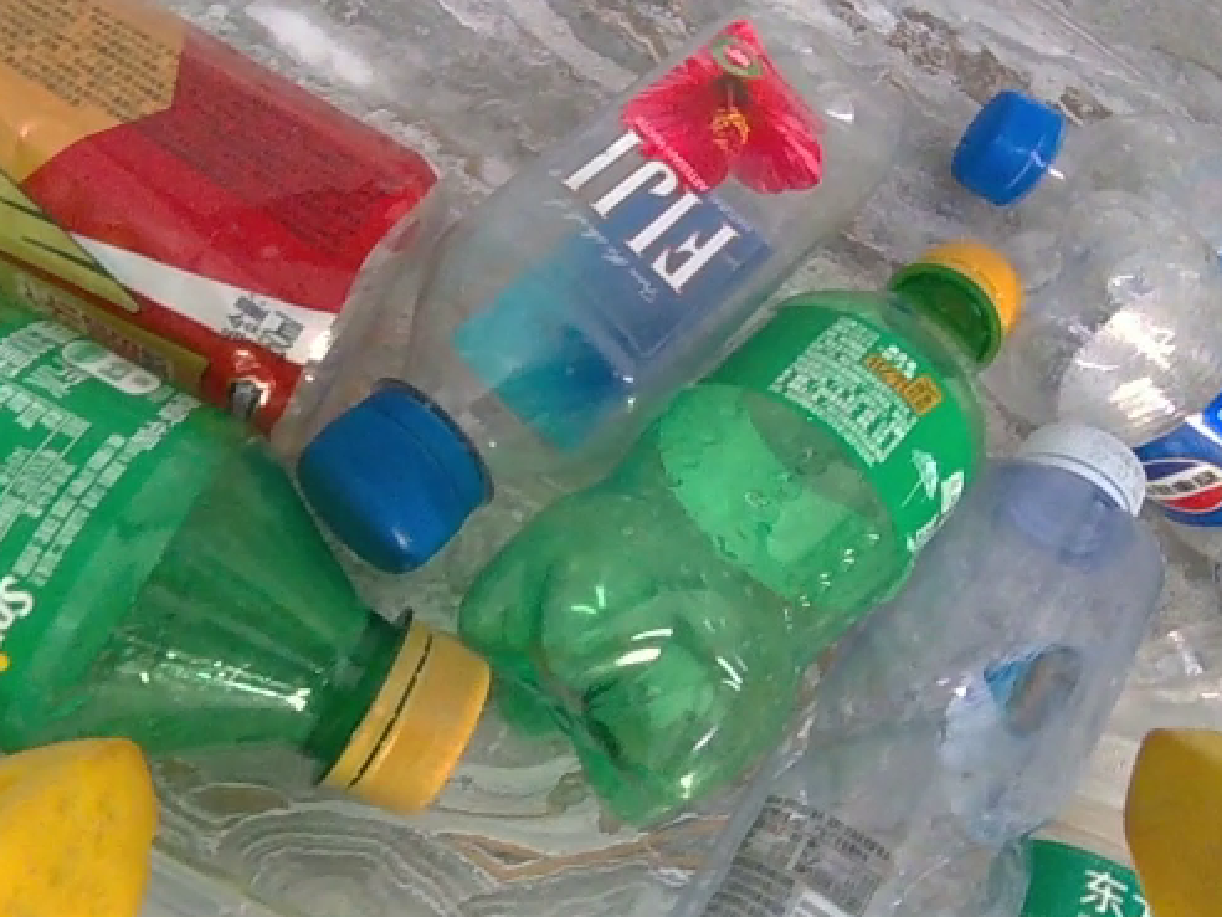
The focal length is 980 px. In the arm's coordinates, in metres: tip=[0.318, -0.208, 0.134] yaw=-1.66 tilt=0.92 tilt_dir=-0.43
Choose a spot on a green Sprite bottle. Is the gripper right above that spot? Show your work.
Green Sprite bottle: pixel (65, 547)
Where the gripper would land: (444, 806)
Error right in the picture ≈ -0.060 m
Error up in the picture ≈ 0.031 m
Picture right, in the arm's axes = (cos(yaw), sin(yaw)) = (cos(-1.66), sin(-1.66)) = (-0.089, -0.996)
Picture up, in the arm's axes = (-sin(yaw), cos(yaw)) = (0.996, -0.089)
Move = error right · picture right + error up · picture up = -0.060 · (-0.089, -0.996) + 0.031 · (0.996, -0.089) = (0.036, 0.057) m
Target = tip + move = (0.318, -0.208) + (0.036, 0.057) = (0.354, -0.151) m
Distance to move = √(0.036² + 0.057²) = 0.067 m
Lined up (within 0.02 m)? 0.067 ≥ 0.02, so no
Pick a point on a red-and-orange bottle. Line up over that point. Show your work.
Red-and-orange bottle: pixel (115, 152)
Where the gripper would land: (444, 806)
Error right in the picture ≈ -0.066 m
Error up in the picture ≈ 0.096 m
Picture right, in the arm's axes = (cos(yaw), sin(yaw)) = (cos(-1.66), sin(-1.66)) = (-0.089, -0.996)
Picture up, in the arm's axes = (-sin(yaw), cos(yaw)) = (0.996, -0.089)
Move = error right · picture right + error up · picture up = -0.066 · (-0.089, -0.996) + 0.096 · (0.996, -0.089) = (0.101, 0.057) m
Target = tip + move = (0.318, -0.208) + (0.101, 0.057) = (0.419, -0.151) m
Distance to move = √(0.101² + 0.057²) = 0.116 m
Already lined up (within 0.02 m)? 0.116 ≥ 0.02, so no
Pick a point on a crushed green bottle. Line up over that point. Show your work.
Crushed green bottle: pixel (733, 525)
Where the gripper would land: (444, 806)
Error right in the picture ≈ 0.045 m
Error up in the picture ≈ 0.048 m
Picture right, in the arm's axes = (cos(yaw), sin(yaw)) = (cos(-1.66), sin(-1.66)) = (-0.089, -0.996)
Picture up, in the arm's axes = (-sin(yaw), cos(yaw)) = (0.996, -0.089)
Move = error right · picture right + error up · picture up = 0.045 · (-0.089, -0.996) + 0.048 · (0.996, -0.089) = (0.044, -0.049) m
Target = tip + move = (0.318, -0.208) + (0.044, -0.049) = (0.362, -0.257) m
Distance to move = √(0.044² + (-0.049)²) = 0.066 m
Already lined up (within 0.02 m)? 0.066 ≥ 0.02, so no
